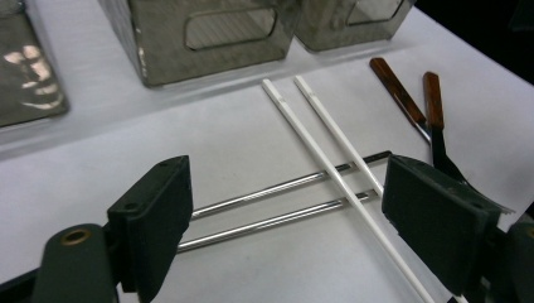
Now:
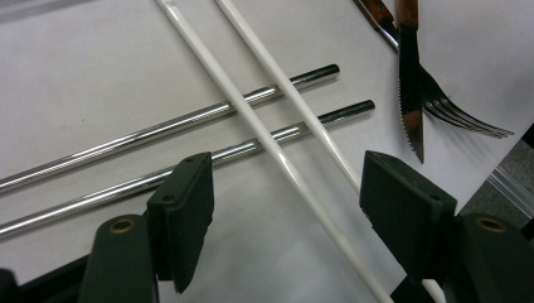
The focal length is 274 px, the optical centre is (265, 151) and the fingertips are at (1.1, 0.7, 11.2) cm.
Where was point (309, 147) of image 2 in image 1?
[375, 207]
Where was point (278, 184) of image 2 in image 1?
[359, 230]
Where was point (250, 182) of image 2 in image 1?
[340, 227]
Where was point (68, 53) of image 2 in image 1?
[219, 128]
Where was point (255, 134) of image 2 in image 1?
[341, 194]
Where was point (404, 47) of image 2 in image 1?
[435, 141]
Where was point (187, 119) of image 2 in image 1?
[297, 180]
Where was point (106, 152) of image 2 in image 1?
[251, 197]
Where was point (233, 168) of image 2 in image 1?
[328, 216]
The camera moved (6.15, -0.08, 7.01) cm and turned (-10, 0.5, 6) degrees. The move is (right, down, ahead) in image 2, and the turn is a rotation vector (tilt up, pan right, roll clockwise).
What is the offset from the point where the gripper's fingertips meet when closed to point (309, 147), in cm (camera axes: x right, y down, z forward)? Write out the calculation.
Same point in image 1: (375, 207)
Lens distortion: small
Corrected for the turn = (375, 207) rotated by (10, -0.5, -6) degrees = (373, 147)
Disparity in x = 373 - 309 = 64 px
Pixels from centre = 373 - 265 = 108 px
Depth = (focal length * move right - pixels from centre * move ahead) / disparity = (274 * 6.15 - 108 * 7.01) / 64 = (1685.1 - 757.08) / 64 = 928.02 / 64 = 14.5 cm
Right of the camera = (x - centre x) * depth / focal length = (309 - 265) * 14.5 / 274 = 2.3 cm
Down from the camera = (y - centre y) * depth / focal length = (147 - 151) * 14.5 / 274 = -0.2 cm
Offset = (right, down, depth) - fingertips = (2.3, -0.2, 14.5) - (1.1, 0.7, 11.2) = (1.2, -0.9, 3.3) cm
Between the fingers? no
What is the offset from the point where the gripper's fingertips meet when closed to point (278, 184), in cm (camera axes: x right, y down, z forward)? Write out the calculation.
Same point in image 1: (359, 230)
Lens distortion: small
Corrected for the turn = (359, 230) rotated by (10, -0.5, -6) degrees = (359, 170)
Disparity in x = 359 - 278 = 81 px
Pixels from centre = 359 - 265 = 94 px
Depth = (focal length * move right - pixels from centre * move ahead) / disparity = (274 * 6.15 - 94 * 7.01) / 81 = (1685.1 - 658.94) / 81 = 1026.16 / 81 = 12.7 cm
Right of the camera = (x - centre x) * depth / focal length = (278 - 265) * 12.7 / 274 = 0.6 cm
Down from the camera = (y - centre y) * depth / focal length = (184 - 151) * 12.7 / 274 = 1.5 cm
Offset = (right, down, depth) - fingertips = (0.6, 1.5, 12.7) - (1.1, 0.7, 11.2) = (-0.5, 0.8, 1.5) cm
Between the fingers? maybe
